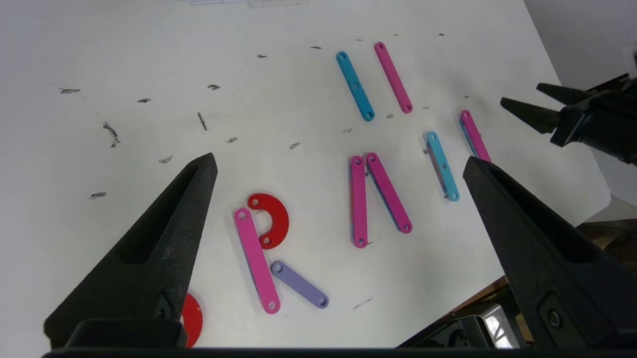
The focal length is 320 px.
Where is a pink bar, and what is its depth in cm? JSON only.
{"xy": [357, 164], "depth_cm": 46.6}
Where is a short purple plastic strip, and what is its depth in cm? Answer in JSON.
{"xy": [284, 272], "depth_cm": 39.7}
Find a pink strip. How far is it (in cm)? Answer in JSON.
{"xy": [246, 229], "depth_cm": 38.7}
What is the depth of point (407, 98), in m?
0.529
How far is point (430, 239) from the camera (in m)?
0.493
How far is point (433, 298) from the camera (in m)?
0.473
